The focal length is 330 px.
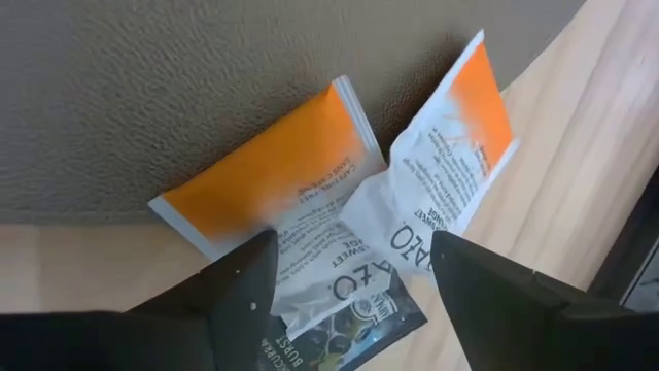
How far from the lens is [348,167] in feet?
0.33

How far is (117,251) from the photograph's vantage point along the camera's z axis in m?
0.09

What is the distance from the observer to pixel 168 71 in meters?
0.08

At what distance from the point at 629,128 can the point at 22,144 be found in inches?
10.82

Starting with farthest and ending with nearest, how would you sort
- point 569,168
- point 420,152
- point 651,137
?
point 651,137 → point 569,168 → point 420,152

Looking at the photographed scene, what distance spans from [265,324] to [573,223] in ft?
0.68

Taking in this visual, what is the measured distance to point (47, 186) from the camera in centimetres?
7.7

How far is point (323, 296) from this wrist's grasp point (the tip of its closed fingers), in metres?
0.02

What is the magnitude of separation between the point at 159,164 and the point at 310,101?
0.143 feet

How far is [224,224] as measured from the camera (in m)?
0.10

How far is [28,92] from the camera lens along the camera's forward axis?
0.227 ft

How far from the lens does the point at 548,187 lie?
17.8 cm

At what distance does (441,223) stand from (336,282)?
0.04 meters

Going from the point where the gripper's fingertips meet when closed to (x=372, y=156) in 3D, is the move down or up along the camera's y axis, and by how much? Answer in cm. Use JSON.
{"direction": "up", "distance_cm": 2.8}

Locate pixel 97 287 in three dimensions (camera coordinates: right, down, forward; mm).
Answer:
(-64, 28, 92)

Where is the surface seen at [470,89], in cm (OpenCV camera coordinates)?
(4.8, -3.3, 11.1)

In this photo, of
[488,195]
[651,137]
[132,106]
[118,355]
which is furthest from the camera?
[651,137]

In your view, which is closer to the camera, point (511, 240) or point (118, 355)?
point (118, 355)

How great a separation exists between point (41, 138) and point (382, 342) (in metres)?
0.13

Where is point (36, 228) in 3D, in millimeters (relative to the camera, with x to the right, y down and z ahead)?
(-70, 10, 79)

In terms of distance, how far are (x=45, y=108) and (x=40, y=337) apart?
2.30 inches

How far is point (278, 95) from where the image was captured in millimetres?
92

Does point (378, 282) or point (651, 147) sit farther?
point (651, 147)

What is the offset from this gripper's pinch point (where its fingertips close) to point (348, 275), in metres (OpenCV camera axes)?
(-0.003, 0.012, 0.005)

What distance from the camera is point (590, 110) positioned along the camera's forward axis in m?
0.17

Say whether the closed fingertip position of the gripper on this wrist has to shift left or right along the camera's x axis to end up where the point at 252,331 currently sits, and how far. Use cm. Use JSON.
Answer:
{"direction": "left", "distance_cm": 2.8}

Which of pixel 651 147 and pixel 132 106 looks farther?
pixel 651 147
